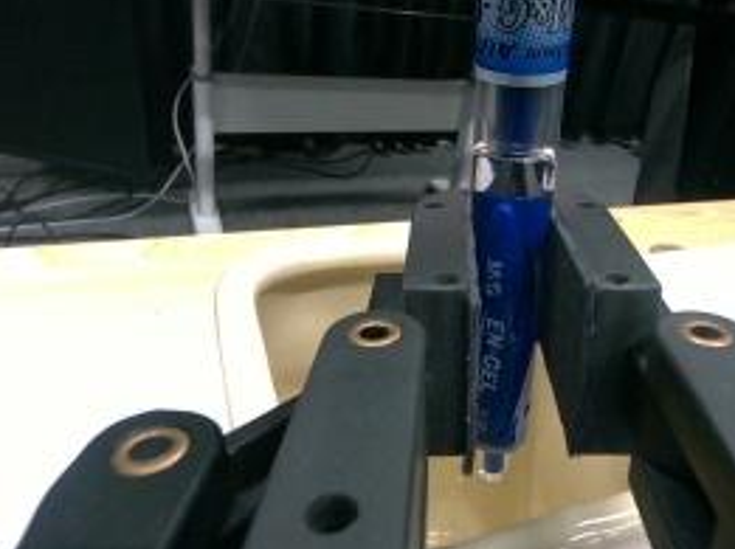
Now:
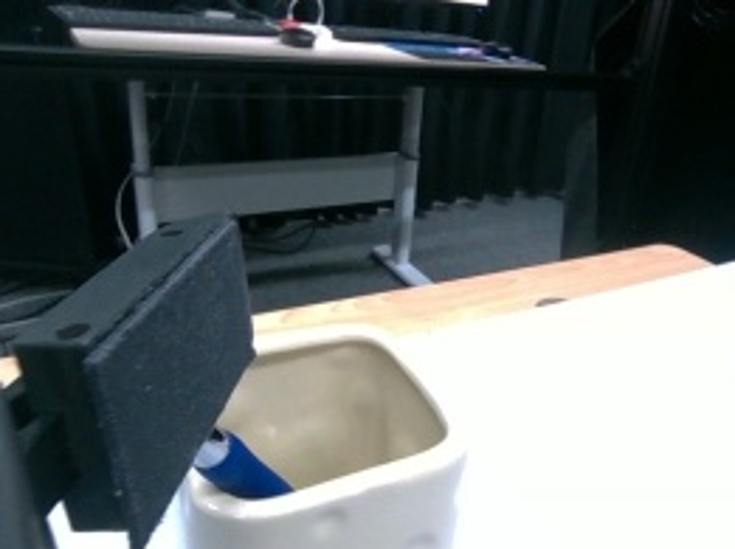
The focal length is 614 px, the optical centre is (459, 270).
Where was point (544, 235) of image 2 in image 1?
[611, 184]
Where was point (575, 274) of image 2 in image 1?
[689, 220]
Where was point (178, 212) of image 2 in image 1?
[236, 123]
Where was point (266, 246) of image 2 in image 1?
[319, 168]
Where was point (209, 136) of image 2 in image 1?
[272, 46]
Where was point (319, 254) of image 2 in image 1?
[375, 182]
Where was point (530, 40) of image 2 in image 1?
out of view
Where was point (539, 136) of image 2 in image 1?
[615, 78]
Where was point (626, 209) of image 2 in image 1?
[713, 162]
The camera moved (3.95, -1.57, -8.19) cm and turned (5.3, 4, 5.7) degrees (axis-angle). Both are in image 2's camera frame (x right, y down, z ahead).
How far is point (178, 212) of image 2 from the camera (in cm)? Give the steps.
Match in image 1: (236, 123)
Lens distortion: small
Without the rotation = (236, 123) rotated by (-5.3, -4, -5.7) degrees = (179, 204)
Parallax in y = 204 - 212 = -8 px, too small to triangulate
Depth by eye ≈ 157.3 cm
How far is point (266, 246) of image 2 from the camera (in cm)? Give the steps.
Match in image 1: (319, 168)
Lens distortion: small
Without the rotation = (319, 168) rotated by (-5.3, -4, -5.7) degrees = (268, 241)
Parallax in y = 241 - 246 = -5 px, too small to triangulate
Depth by eye ≈ 205.7 cm
